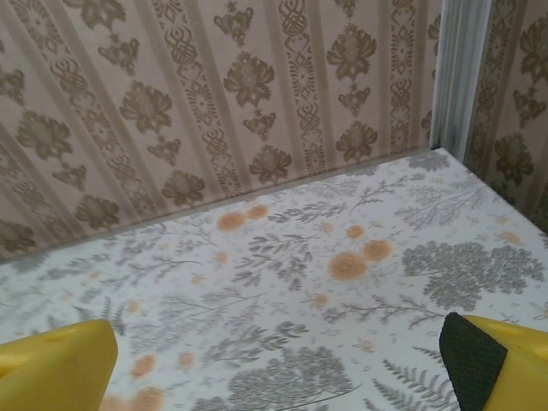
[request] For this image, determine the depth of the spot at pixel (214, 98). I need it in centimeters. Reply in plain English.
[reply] In this image, the depth of the spot at pixel (214, 98) is roughly 44.6 centimeters.
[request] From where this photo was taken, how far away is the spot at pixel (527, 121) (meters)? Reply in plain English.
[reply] The spot at pixel (527, 121) lies at roughly 0.386 meters from the camera.
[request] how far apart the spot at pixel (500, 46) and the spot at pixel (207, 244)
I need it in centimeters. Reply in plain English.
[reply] The direct distance between the spot at pixel (500, 46) and the spot at pixel (207, 244) works out to 43.8 centimeters.
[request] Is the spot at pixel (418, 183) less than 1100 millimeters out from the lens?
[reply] yes
